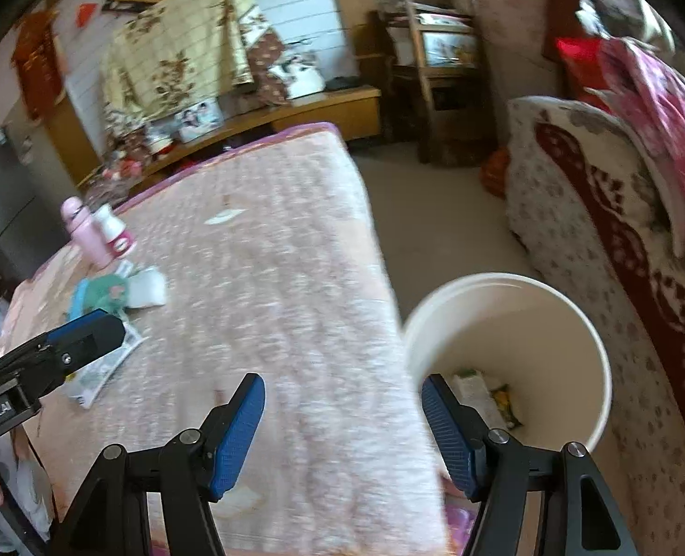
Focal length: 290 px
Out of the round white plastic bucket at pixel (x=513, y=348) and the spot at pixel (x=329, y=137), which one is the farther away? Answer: spot at pixel (x=329, y=137)
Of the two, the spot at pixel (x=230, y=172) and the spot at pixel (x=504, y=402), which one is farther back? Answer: spot at pixel (x=230, y=172)
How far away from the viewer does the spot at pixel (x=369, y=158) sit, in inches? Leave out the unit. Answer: 59.2
